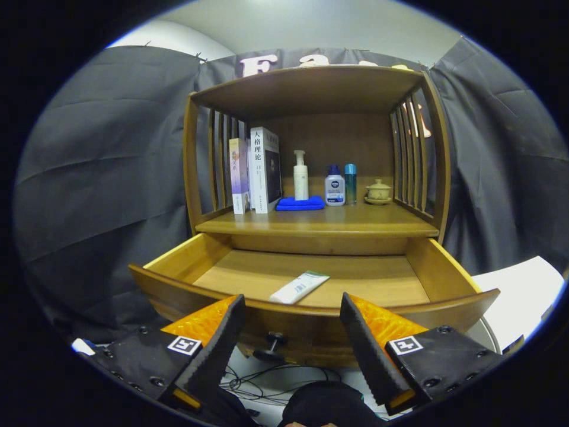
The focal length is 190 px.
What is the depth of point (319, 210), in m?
0.522
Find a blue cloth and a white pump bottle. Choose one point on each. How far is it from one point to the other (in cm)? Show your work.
Blue cloth: pixel (288, 203), depth ≈ 53.6 cm
White pump bottle: pixel (299, 169), depth ≈ 57.0 cm
Difference across the image ≈ 12.6 cm
Depth difference = 57.0 - 53.6 = 3.4 cm
Total distance = √(difference across the image² + depth difference²) = √(12.6² + 3.4²) = 13.1 cm
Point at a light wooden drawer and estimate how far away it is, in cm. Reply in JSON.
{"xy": [415, 282], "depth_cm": 31.7}
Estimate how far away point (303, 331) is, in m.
0.157
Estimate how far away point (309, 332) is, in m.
0.156
